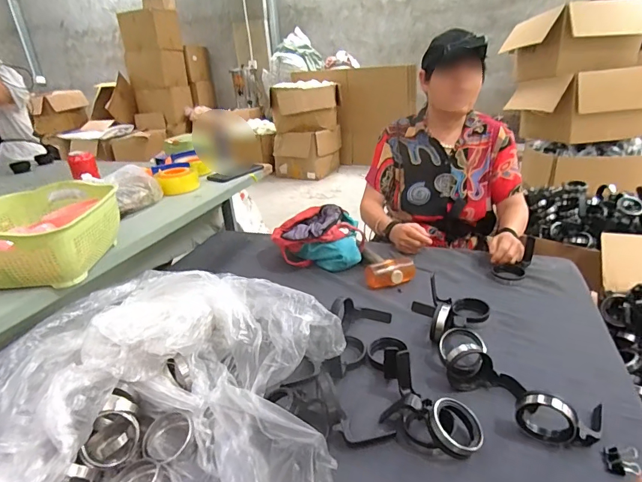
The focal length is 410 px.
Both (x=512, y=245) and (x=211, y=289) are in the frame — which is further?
(x=512, y=245)

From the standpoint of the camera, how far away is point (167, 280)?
669mm

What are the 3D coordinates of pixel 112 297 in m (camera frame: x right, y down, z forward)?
(-0.352, 0.096, 0.687)

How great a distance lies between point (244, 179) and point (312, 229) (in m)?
0.317

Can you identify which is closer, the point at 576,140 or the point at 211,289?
the point at 211,289

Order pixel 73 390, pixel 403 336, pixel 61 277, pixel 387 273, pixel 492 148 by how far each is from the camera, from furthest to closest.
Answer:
pixel 492 148
pixel 387 273
pixel 403 336
pixel 61 277
pixel 73 390

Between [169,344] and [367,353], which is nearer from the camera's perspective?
[169,344]

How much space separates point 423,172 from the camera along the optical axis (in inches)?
47.24

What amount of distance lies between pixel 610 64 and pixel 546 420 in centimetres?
222.6

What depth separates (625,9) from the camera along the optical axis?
6.228ft

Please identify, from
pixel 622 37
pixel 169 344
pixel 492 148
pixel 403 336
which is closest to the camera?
pixel 169 344

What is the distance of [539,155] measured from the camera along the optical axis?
2211mm

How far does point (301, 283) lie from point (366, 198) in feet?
1.419

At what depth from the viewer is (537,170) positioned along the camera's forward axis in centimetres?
221.9

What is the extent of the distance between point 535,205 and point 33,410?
1.480 m

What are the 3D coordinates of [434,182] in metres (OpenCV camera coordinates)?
(0.330, -0.171, 1.185)

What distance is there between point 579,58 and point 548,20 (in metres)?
0.250

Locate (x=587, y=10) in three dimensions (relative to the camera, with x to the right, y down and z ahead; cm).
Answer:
(124.6, -107.9, 190.6)

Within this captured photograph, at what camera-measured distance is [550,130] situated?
213.6 centimetres

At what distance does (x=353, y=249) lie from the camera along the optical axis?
3.229 ft

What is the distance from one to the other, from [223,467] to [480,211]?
95.7 cm

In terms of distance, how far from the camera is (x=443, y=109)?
44.42 inches

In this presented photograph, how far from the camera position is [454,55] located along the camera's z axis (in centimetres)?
101.7
